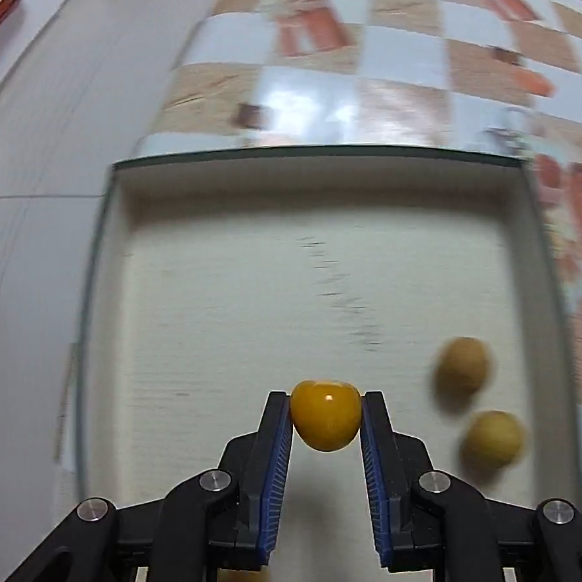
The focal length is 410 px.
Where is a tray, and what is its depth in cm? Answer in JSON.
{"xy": [540, 272], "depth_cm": 17.7}
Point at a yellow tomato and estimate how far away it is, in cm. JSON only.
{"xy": [326, 416], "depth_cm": 11.1}
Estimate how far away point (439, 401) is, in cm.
17.5
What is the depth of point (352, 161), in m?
0.186
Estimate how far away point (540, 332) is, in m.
0.177
